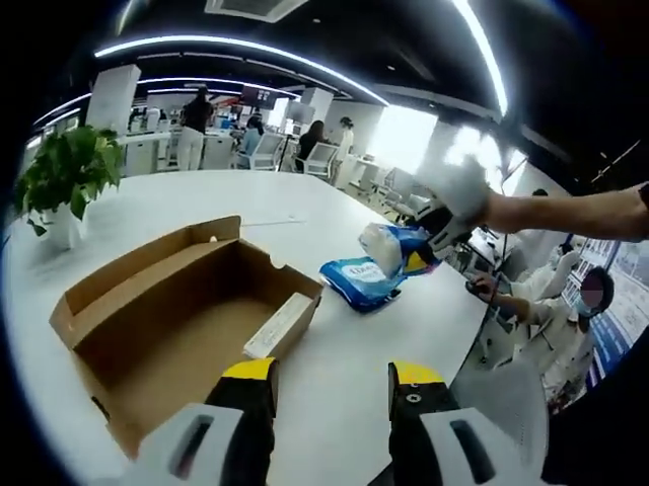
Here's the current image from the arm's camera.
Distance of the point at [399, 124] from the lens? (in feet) Around 12.6 feet
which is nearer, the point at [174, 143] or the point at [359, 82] The point at [174, 143]
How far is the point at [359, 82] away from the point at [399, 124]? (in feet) Around 4.2 feet
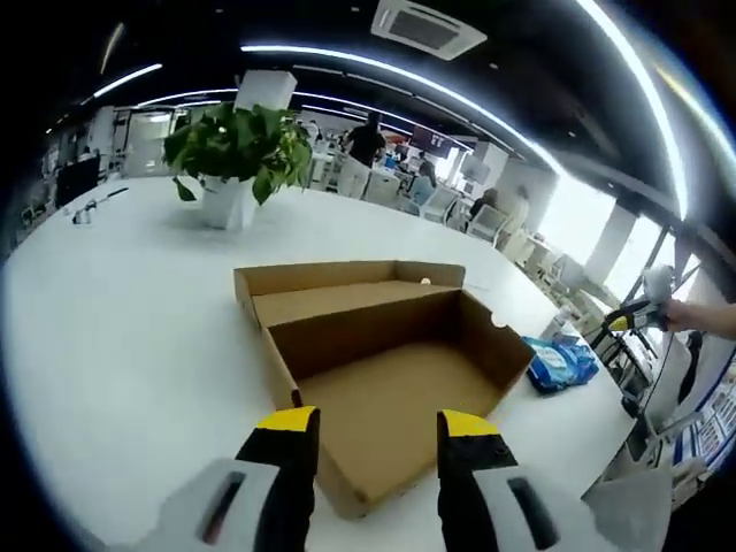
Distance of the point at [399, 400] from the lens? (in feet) Around 0.8 feet
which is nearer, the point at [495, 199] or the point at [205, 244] The point at [205, 244]
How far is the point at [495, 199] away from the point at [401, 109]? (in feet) Around 13.1 feet
